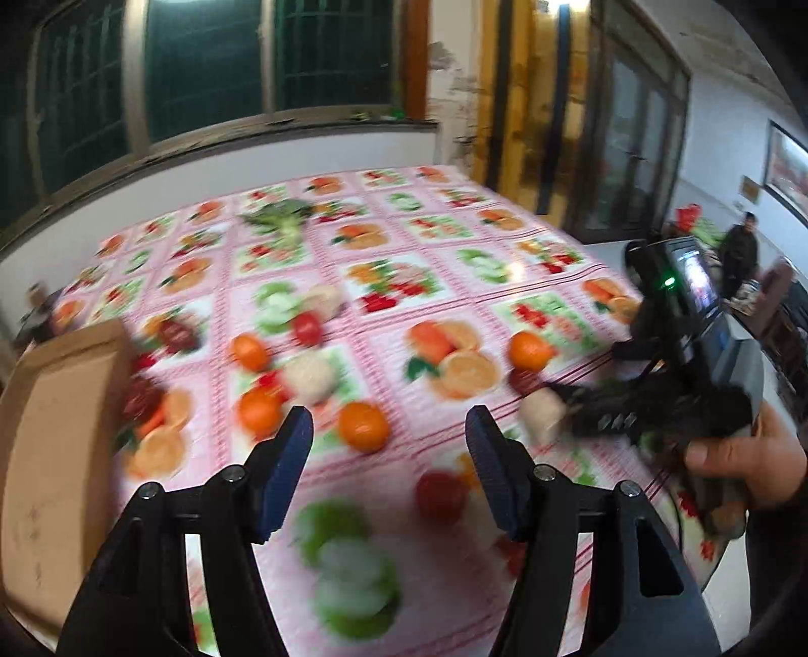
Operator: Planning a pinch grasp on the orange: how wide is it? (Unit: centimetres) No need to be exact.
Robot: about 3 cm
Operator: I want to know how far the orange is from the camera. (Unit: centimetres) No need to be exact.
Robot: about 18 cm
